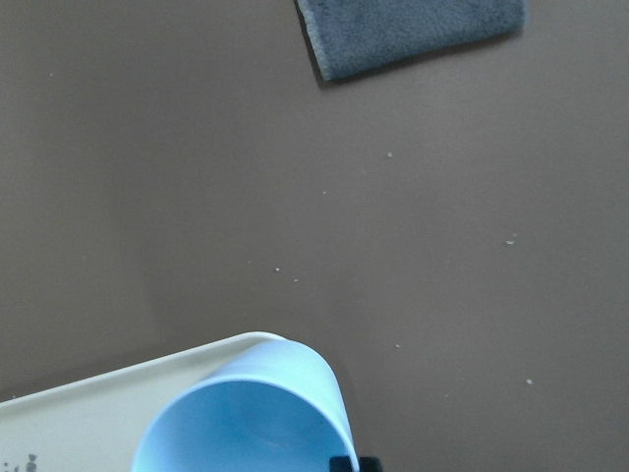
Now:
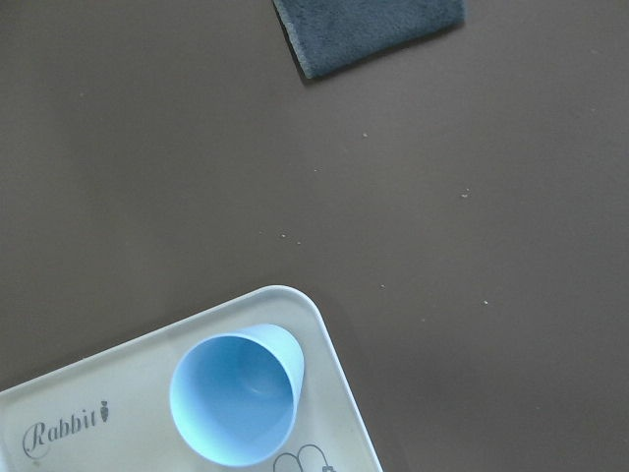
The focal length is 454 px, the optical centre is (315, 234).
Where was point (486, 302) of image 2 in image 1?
[529, 381]
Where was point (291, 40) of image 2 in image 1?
[309, 32]
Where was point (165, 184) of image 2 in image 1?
[139, 192]
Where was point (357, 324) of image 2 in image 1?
[359, 391]
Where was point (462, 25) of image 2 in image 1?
[519, 33]
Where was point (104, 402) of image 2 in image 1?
[33, 456]
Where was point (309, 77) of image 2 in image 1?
[326, 78]
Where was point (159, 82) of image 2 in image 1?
[146, 70]
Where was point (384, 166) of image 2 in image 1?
[410, 195]
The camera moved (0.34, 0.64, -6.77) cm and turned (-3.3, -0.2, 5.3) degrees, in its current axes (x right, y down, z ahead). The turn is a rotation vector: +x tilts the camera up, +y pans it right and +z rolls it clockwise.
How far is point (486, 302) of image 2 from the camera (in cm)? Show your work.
Same point in image 1: (529, 381)
Lens distortion: small
With the camera's turn undone = (529, 381) rotated by (3.3, 0.2, -5.3) degrees = (539, 333)
Shift in x = 539 - 486 = 53 px
Pixels from centre = 539 - 315 = 224 px
Depth = (focal length · move right - pixels from centre · move ahead) / shift = (454 · 0.34 - 224 · (-6.77)) / 53 = (154.36 - (-1516.48)) / 53 = 1670.84 / 53 = 31.5 cm
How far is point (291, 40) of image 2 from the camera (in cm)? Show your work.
Same point in image 1: (309, 32)
Lens distortion: small
With the camera's turn undone = (309, 32) rotated by (3.3, 0.2, -5.3) degrees = (290, 1)
Shift in y = 1 - 40 = -39 px
Pixels from centre = 1 - 234 = -233 px
Depth = (focal length · move down - pixels from centre · move ahead) / shift = (454 · 0.64 - (-233) · (-6.77)) / (-39) = (290.56 - 1577.41) / (-39) = -1286.85 / (-39) = 33.0 cm
